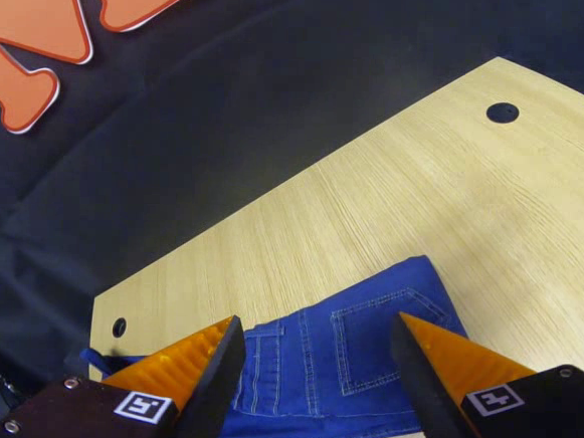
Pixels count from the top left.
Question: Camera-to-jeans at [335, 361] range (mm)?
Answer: 313 millimetres

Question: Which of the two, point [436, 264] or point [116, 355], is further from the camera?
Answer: point [116, 355]

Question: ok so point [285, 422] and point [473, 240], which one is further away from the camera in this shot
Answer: point [473, 240]

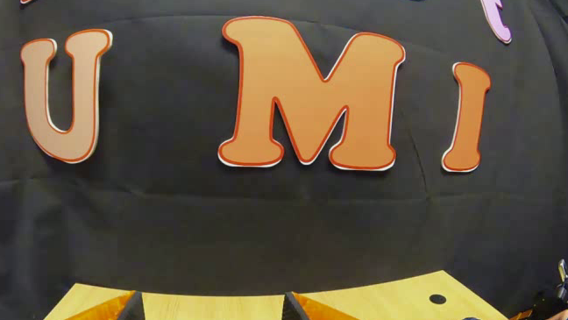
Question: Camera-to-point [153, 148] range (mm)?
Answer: 481 millimetres

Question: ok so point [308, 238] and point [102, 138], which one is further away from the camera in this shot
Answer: point [308, 238]

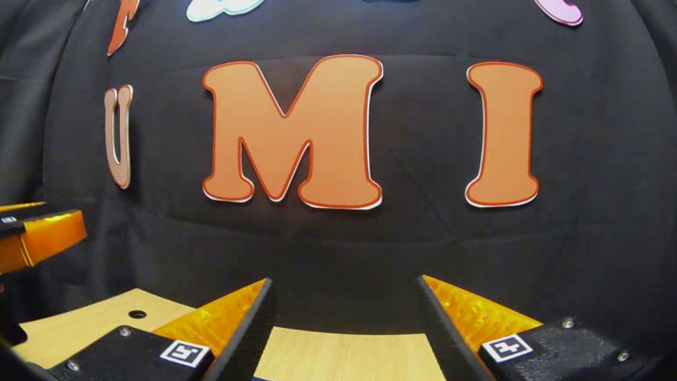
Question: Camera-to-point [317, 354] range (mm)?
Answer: 539 millimetres

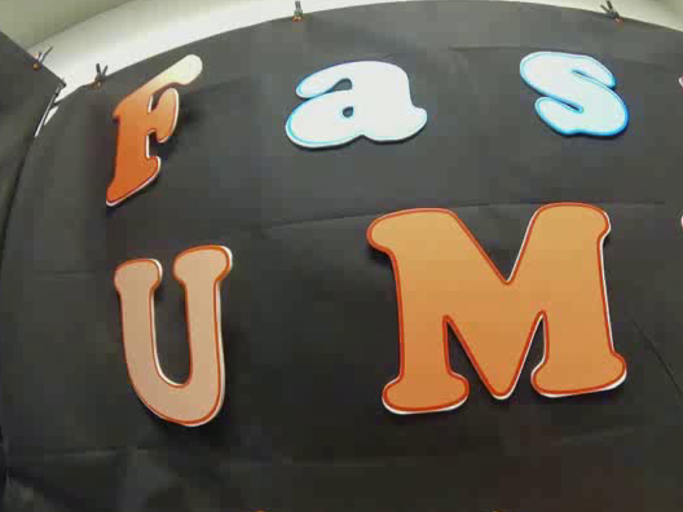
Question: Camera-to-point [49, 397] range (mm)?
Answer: 649 millimetres

